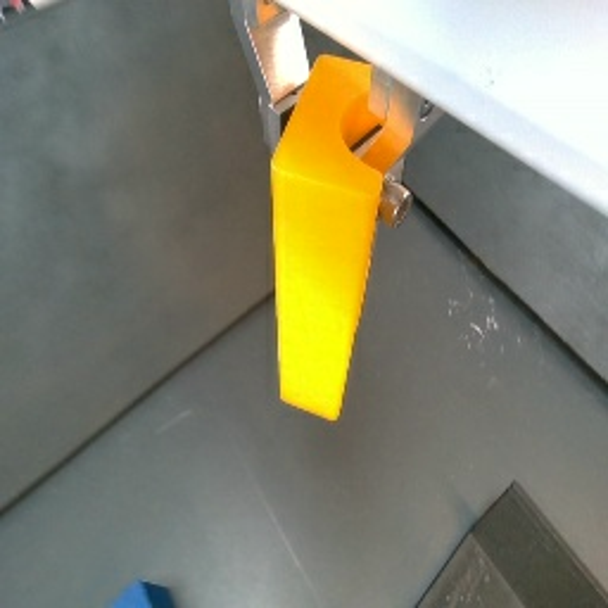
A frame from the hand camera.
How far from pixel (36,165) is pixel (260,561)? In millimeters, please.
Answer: 252 mm
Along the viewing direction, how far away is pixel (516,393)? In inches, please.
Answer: 11.7 in
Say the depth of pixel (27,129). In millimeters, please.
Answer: 245 mm
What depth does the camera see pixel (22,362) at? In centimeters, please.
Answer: 25.8 cm
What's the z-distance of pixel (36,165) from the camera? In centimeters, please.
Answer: 24.9 cm
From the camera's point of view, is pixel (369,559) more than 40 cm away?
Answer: no
